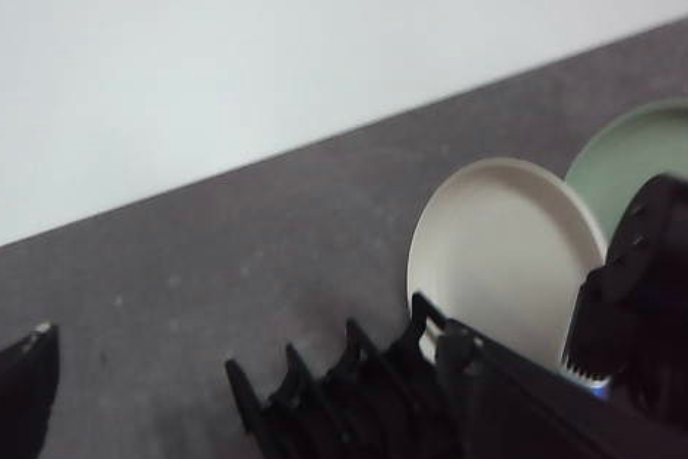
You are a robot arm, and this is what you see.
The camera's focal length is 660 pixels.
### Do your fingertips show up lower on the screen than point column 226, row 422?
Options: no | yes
no

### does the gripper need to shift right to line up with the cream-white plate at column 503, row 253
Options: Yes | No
Yes

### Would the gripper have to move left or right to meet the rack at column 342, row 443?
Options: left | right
right

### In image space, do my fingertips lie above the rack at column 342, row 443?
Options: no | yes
yes

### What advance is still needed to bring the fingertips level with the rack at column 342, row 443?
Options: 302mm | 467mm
302mm

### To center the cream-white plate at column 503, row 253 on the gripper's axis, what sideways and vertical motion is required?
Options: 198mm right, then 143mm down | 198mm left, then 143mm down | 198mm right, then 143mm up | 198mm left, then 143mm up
198mm right, then 143mm down

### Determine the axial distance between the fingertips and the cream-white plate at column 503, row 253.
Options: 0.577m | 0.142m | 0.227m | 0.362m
0.362m

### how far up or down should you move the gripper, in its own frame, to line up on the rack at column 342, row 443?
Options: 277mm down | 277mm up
277mm down

